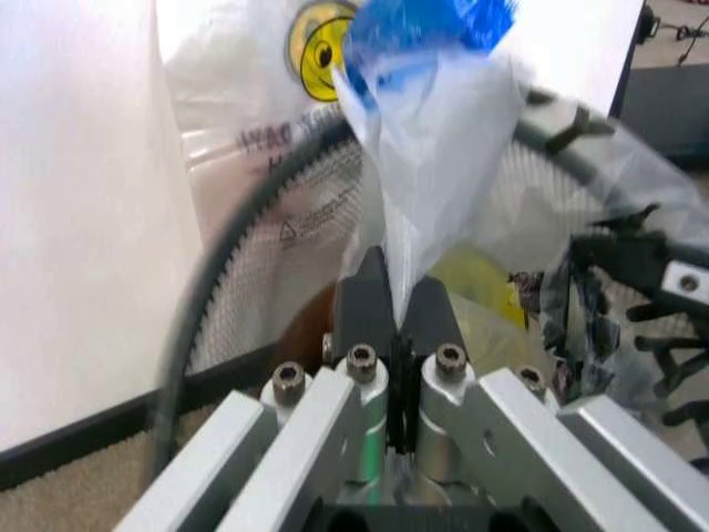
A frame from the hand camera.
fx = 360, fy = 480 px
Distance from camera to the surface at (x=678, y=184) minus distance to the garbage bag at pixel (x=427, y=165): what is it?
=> About 3.0cm further away.
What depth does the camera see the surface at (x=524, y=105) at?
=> Approximately 16.0cm.
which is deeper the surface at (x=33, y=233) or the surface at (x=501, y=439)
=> The surface at (x=33, y=233) is farther.
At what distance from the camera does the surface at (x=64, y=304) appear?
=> Maybe 40.8cm.
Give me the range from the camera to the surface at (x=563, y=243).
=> Roughly 17.7cm.
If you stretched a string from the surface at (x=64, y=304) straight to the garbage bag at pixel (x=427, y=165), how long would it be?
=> Just about 45.7cm.
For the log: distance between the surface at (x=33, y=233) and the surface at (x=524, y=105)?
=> 45.4cm
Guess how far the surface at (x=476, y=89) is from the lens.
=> About 14.4cm.
